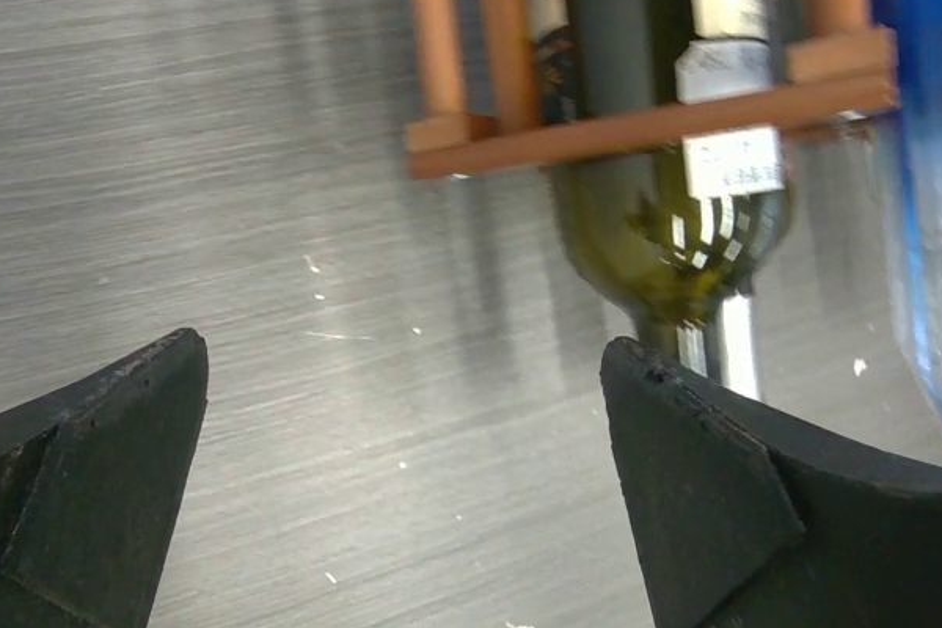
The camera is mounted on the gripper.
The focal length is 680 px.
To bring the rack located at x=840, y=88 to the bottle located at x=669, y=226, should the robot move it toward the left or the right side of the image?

Left

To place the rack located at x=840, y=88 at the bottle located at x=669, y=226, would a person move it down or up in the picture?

Down

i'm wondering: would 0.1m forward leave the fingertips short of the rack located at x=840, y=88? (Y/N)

N

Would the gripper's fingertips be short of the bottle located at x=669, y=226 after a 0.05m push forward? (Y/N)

Y

